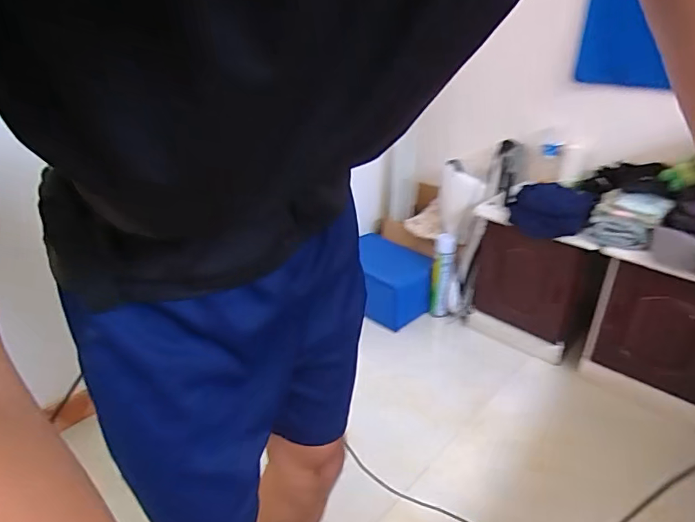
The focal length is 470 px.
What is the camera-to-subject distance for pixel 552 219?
148.1 cm

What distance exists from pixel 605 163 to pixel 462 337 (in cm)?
79.7

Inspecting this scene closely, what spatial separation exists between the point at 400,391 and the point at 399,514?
0.465 meters

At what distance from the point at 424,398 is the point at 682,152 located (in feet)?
3.560

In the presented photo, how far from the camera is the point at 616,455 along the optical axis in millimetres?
1342

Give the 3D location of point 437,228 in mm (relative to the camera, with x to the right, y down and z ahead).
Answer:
(361, -130, 1881)

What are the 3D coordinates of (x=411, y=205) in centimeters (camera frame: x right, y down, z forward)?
(28.9, -25.1, 213.7)

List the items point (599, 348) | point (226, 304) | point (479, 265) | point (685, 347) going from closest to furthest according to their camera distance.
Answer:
1. point (226, 304)
2. point (685, 347)
3. point (599, 348)
4. point (479, 265)

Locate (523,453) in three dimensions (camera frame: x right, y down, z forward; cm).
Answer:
(52.6, 57.6, 141.0)

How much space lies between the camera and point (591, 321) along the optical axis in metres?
1.502

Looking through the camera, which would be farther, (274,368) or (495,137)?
(495,137)

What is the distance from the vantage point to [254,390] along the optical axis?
52.8 cm

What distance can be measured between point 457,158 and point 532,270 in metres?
0.563

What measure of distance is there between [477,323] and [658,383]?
0.626m

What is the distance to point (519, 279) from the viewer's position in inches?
61.94

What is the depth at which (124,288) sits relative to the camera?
41.9cm

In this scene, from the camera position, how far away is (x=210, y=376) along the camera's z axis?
49.5 centimetres

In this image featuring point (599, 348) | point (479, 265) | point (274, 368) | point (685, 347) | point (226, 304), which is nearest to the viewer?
point (226, 304)

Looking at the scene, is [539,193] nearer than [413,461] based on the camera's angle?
No

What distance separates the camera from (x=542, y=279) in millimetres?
1534

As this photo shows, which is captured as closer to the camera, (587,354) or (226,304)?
(226,304)

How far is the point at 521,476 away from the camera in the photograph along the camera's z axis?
1328mm

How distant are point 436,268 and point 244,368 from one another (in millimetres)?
1435
